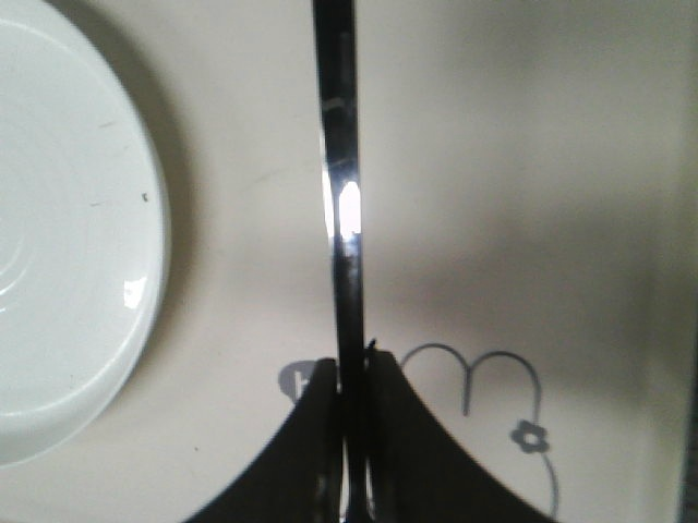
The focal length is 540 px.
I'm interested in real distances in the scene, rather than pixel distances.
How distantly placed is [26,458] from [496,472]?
0.560 feet

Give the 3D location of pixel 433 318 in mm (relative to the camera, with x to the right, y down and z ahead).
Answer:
(30, 24, 184)

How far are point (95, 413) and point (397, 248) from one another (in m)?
0.12

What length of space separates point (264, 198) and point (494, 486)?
0.14 meters

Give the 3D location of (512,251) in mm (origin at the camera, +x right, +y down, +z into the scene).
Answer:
(55, 1, 177)

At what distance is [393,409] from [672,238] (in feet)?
0.41

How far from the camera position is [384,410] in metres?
0.09

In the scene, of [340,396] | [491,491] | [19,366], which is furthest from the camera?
[19,366]

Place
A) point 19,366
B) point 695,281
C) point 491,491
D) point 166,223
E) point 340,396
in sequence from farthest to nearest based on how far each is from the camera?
point 19,366, point 166,223, point 695,281, point 340,396, point 491,491

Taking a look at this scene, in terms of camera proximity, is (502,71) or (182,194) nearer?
(502,71)

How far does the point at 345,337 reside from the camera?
0.10 meters

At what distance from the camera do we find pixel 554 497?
18.0 cm

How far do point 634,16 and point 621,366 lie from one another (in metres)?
0.11

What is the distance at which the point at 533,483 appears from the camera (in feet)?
0.59

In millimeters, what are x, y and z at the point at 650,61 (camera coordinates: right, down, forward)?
(93, -57, 165)

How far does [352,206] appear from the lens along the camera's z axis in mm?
97

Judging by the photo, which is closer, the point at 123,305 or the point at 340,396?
the point at 340,396

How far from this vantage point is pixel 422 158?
181mm

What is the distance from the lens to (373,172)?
0.18 meters

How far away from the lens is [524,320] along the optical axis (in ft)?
0.58

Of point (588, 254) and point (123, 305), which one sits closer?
point (588, 254)

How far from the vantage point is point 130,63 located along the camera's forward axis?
0.649ft

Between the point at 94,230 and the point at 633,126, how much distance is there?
0.19 m
